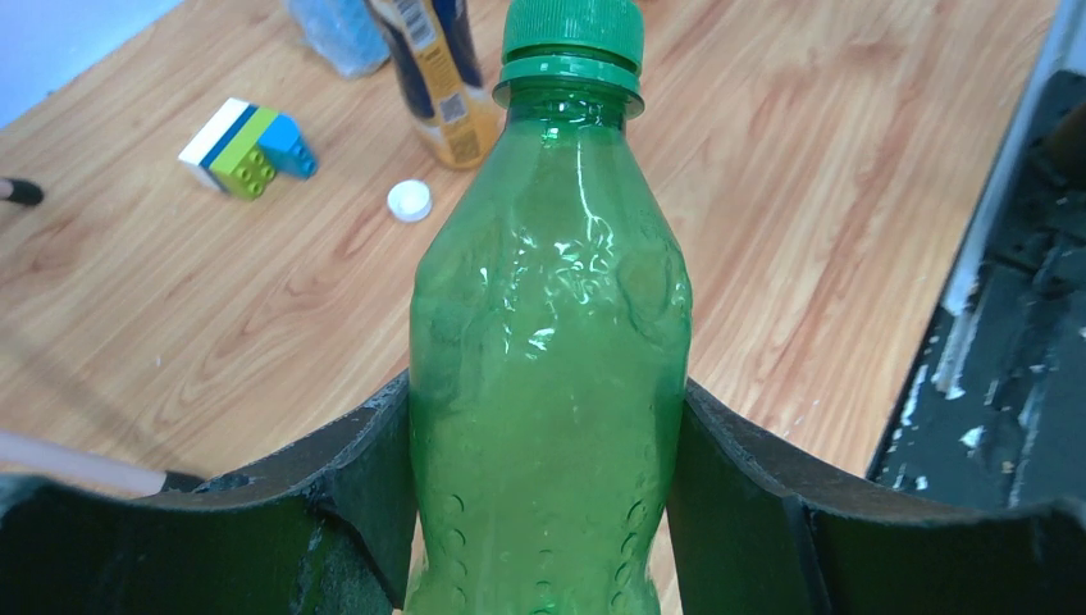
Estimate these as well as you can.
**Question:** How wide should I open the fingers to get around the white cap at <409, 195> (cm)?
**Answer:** about 3.2 centimeters

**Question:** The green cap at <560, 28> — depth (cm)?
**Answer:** about 10.1 centimeters

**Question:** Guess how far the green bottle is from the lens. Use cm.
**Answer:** about 9.6 centimeters

